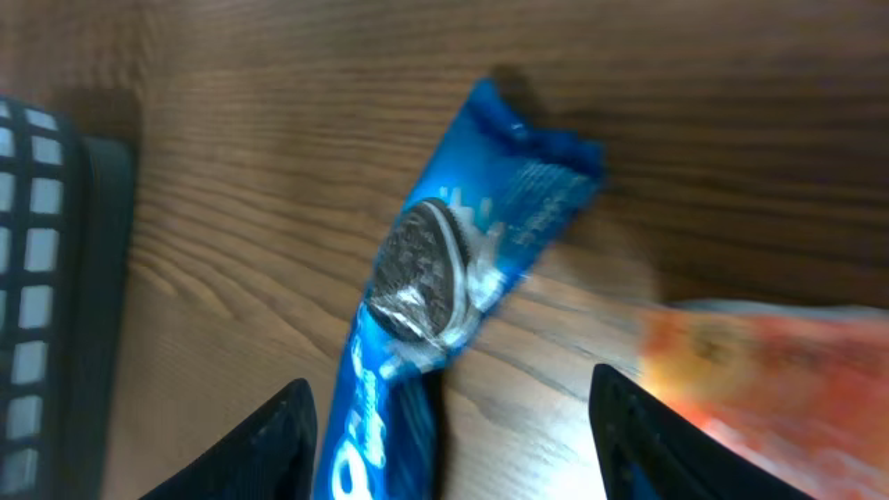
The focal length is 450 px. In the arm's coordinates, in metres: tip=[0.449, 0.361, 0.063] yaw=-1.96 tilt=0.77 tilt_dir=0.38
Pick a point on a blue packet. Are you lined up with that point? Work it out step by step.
Blue packet: pixel (510, 179)
Where the gripper would land if lowered straight down: (555, 367)
Gap right in the picture ≈ -0.002 m
Gap up in the picture ≈ 0.058 m
Picture right, in the arm's axes = (cos(yaw), sin(yaw)) = (cos(-1.96), sin(-1.96)) = (-0.379, -0.925)
Picture up, in the arm's axes = (-sin(yaw), cos(yaw)) = (0.925, -0.379)
Move = gap right × picture right + gap up × picture up = -0.002 × (-0.379, -0.925) + 0.058 × (0.925, -0.379) = (0.054, -0.020) m
Target = tip + move = (0.449, 0.361) + (0.054, -0.020) = (0.503, 0.341) m
Distance to move = √(0.054² + (-0.020)²) = 0.058 m
Lined up (within 0.02 m)? 0.058 ≥ 0.02, so no
